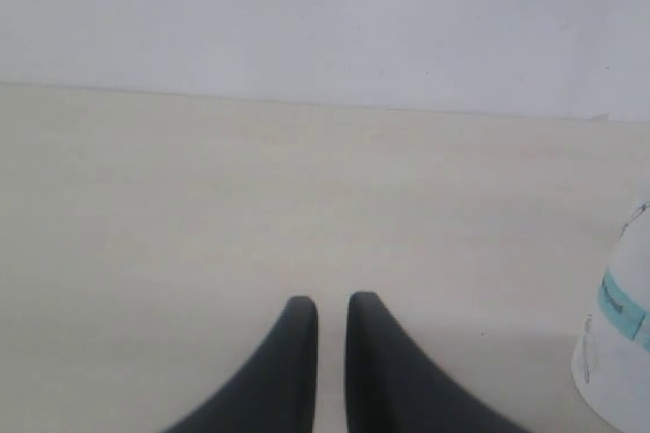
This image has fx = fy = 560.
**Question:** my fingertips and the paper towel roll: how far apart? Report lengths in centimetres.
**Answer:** 24

